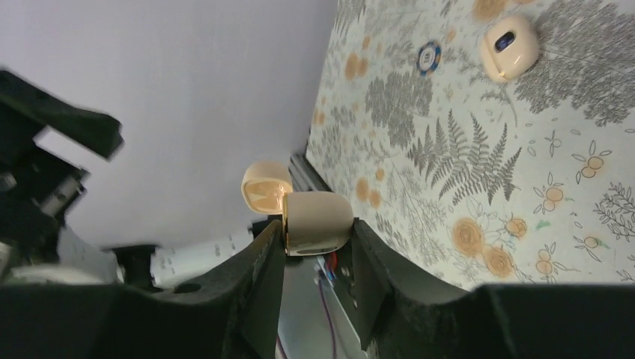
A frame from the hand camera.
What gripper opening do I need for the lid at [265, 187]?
2.2 centimetres
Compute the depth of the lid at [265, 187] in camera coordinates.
14.0 centimetres
